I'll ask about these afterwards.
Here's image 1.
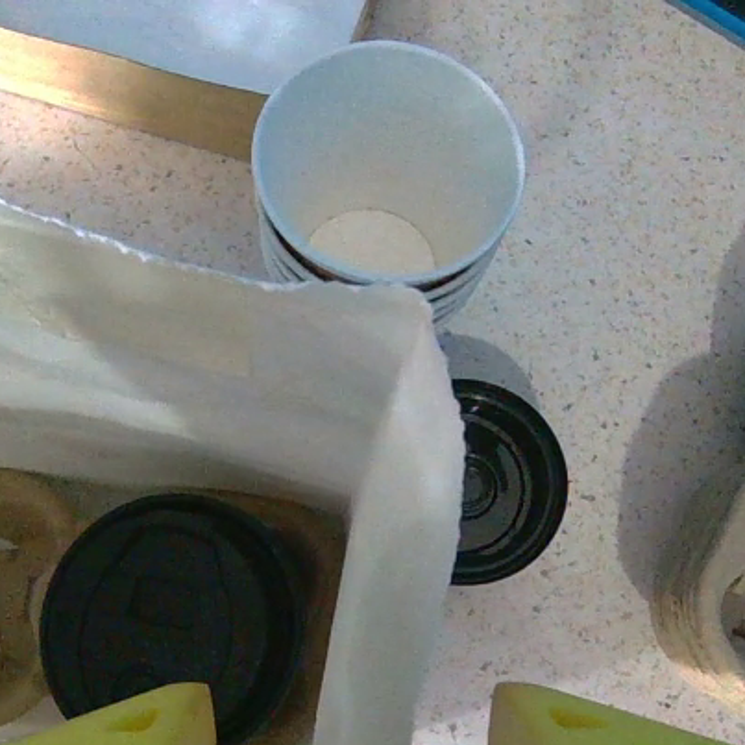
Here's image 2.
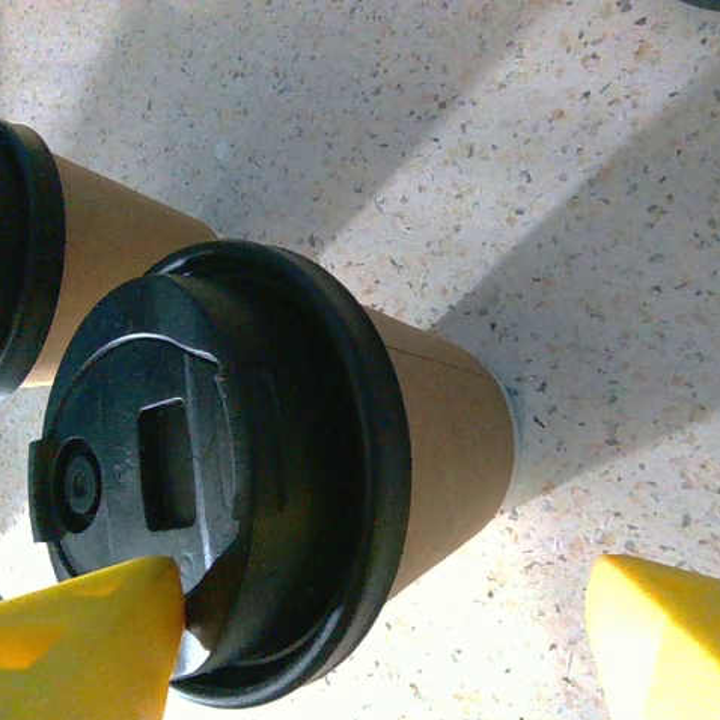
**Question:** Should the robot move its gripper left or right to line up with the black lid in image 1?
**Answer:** right

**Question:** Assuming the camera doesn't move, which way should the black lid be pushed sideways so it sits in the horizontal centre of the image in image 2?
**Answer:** right

